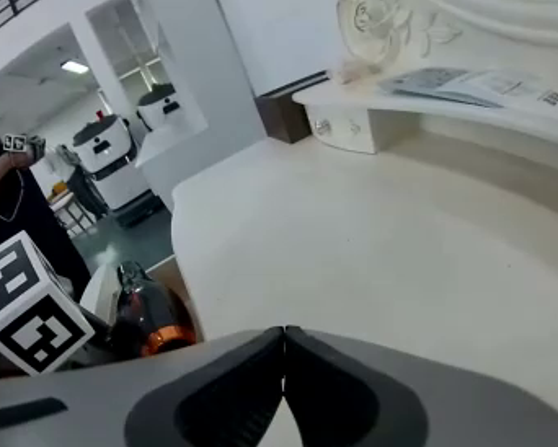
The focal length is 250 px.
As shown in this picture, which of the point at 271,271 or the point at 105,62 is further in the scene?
the point at 105,62

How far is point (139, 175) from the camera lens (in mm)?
2162

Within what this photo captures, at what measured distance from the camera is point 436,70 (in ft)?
0.784

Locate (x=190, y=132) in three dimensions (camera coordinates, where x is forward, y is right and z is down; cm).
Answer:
(101.8, -39.6, -39.7)

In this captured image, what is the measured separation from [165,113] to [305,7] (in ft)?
6.763

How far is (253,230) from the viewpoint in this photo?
301mm

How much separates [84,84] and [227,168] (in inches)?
167.58

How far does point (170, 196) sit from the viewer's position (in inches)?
41.28

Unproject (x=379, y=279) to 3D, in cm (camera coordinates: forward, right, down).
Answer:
(18.8, 8.0, 4.6)

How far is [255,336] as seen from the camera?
100 mm

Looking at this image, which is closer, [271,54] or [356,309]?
[356,309]

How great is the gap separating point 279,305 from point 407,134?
30.1cm

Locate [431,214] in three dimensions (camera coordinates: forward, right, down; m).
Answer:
(0.213, 0.146, -0.007)

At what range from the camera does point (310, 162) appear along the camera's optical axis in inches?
14.89

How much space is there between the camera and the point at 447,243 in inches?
7.22

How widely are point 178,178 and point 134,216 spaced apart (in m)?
1.609

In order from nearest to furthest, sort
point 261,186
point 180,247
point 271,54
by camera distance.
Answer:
1. point 180,247
2. point 261,186
3. point 271,54

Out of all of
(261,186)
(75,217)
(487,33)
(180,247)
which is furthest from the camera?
(75,217)

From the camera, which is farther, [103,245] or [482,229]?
[103,245]

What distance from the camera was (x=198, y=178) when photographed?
50.9 centimetres

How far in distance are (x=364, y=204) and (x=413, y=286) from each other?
0.368 feet

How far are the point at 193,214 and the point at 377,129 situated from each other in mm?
309

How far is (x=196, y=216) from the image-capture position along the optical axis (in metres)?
0.385
